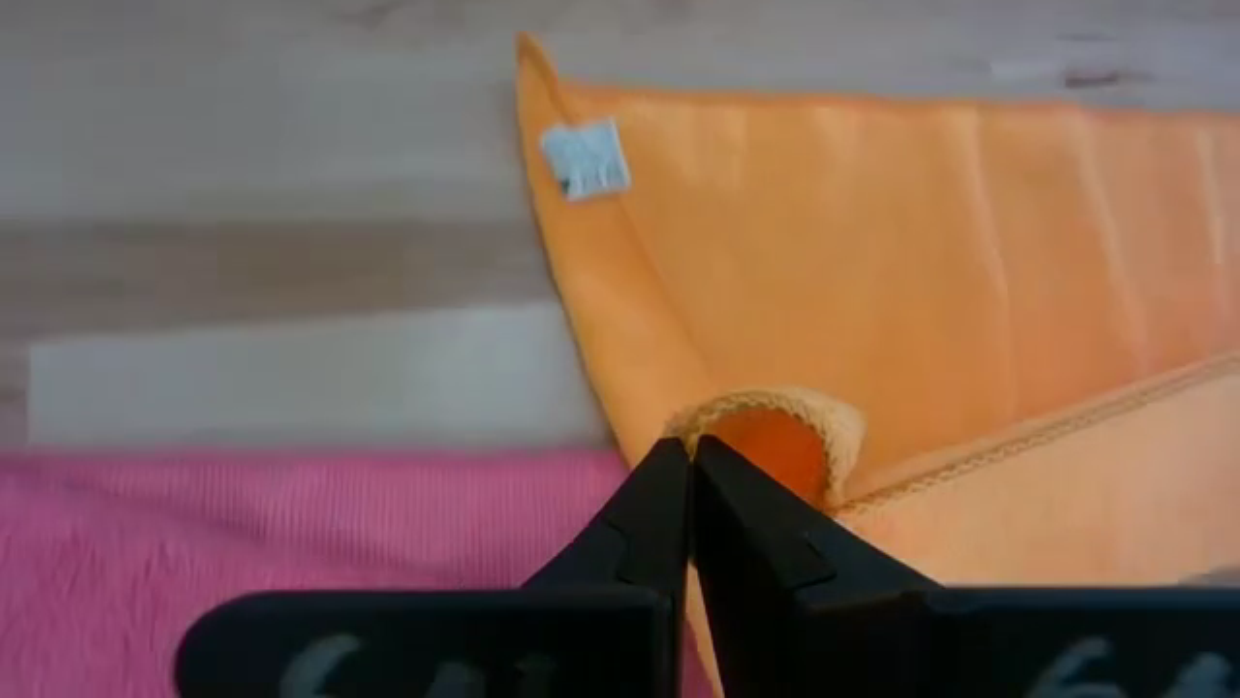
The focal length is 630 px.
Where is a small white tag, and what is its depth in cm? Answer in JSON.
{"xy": [584, 152], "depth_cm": 20.1}
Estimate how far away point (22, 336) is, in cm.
16.9
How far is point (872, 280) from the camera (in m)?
0.220
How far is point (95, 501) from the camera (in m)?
0.159
